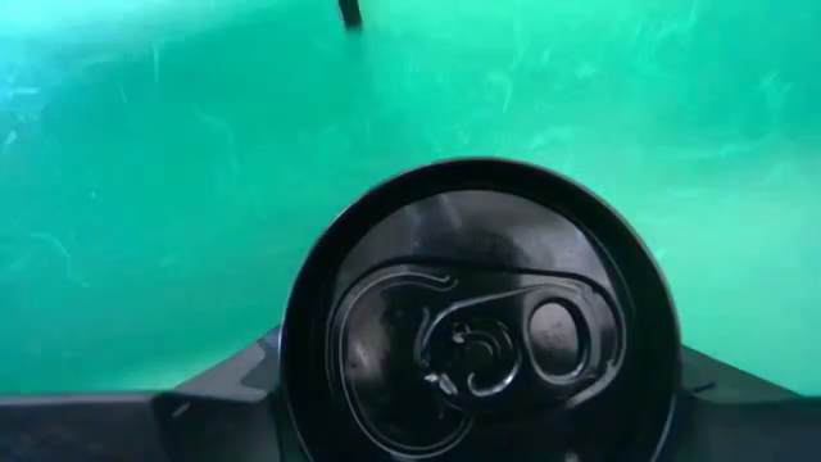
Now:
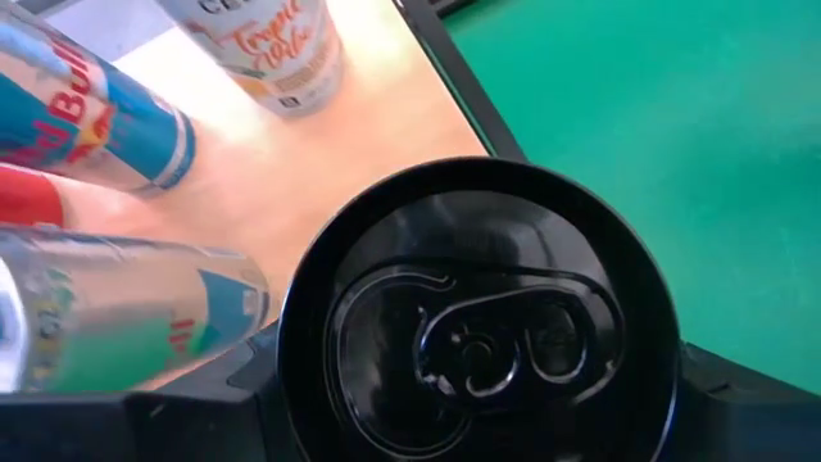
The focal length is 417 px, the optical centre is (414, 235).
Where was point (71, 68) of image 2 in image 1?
out of view
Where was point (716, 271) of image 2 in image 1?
[668, 115]
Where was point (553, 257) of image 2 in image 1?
moved
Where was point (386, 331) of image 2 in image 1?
moved
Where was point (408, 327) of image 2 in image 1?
moved
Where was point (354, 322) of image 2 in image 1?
moved
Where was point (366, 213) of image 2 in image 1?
on the gripper
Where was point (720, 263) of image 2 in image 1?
[676, 105]
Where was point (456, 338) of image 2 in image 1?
moved
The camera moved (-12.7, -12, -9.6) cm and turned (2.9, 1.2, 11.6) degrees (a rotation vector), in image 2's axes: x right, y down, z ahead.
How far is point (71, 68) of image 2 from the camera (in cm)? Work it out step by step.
In image 1: out of view, so can't triangulate
Estimated depth ≈ 14.4 cm
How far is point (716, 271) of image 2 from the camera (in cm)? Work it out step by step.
In image 1: (668, 115)
Lens distortion: small
Corrected for the turn = (668, 115) rotated by (-2.9, -1.2, -11.6) degrees = (626, 93)
Disparity in y = 93 - 271 = -178 px
Pixels from centre = 93 - 235 = -142 px
Depth = (focal length × move down - pixels from centre × move ahead) / disparity = (417 × (-12) - (-142) × (-9.6)) / (-178) = (-5004 - 1363.2) / (-178) = -6367.2 / (-178) = 35.8 cm
